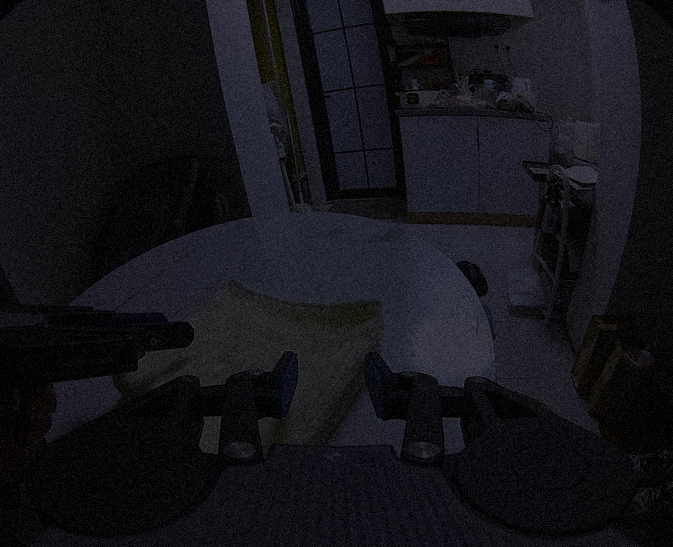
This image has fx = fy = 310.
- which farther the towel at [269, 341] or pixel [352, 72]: pixel [352, 72]
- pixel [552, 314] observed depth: 1.08m
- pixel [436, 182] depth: 1.85m
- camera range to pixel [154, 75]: 0.70m
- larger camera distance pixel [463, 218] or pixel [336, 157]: pixel [336, 157]
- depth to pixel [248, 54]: 0.80m
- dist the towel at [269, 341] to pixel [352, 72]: 2.48m
